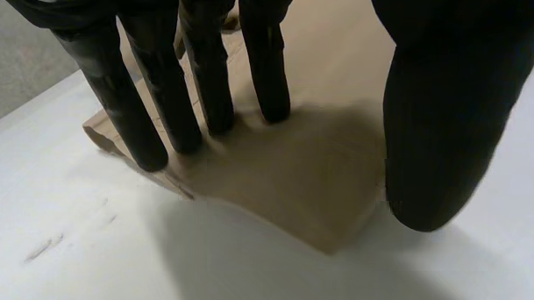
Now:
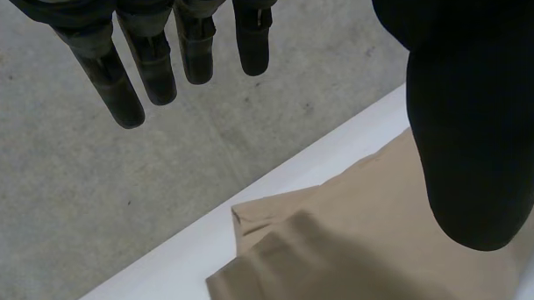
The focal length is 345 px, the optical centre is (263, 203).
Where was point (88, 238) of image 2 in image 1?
[7, 47]
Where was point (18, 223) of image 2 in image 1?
out of view
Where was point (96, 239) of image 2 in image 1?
[17, 50]
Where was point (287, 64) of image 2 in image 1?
out of view
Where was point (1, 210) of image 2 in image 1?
out of view
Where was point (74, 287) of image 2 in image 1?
[2, 100]
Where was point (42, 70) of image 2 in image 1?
out of view
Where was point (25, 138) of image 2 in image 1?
out of view
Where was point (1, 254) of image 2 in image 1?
out of view
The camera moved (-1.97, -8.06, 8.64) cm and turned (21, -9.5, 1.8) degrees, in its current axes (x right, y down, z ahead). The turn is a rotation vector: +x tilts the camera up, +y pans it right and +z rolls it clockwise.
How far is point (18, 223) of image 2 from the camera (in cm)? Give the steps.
Same point in image 1: out of view, so can't triangulate
Estimated depth ≈ 58.9 cm
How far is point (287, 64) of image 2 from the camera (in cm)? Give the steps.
Same point in image 1: out of view, so can't triangulate
Estimated depth ≈ 72.8 cm
